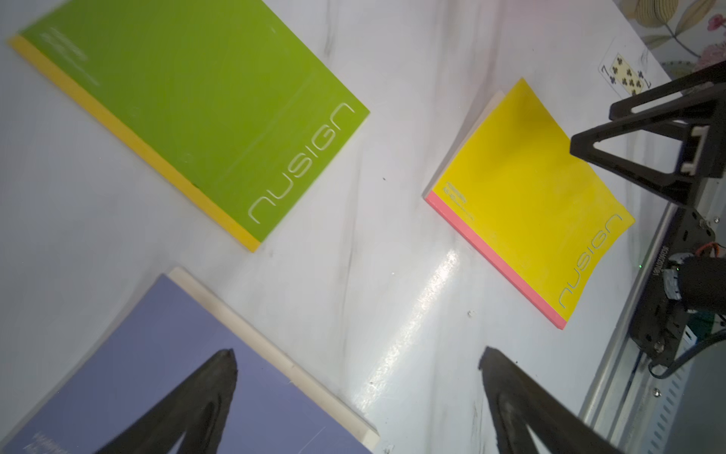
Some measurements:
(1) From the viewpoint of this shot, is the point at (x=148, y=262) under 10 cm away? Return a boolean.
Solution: false
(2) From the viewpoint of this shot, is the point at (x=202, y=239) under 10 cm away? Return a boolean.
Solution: false
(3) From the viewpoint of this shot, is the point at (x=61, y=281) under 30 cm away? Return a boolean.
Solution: true
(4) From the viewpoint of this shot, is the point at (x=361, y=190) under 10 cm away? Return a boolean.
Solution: false
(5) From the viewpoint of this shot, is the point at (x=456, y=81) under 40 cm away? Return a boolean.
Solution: true
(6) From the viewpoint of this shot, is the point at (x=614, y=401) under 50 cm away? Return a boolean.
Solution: true
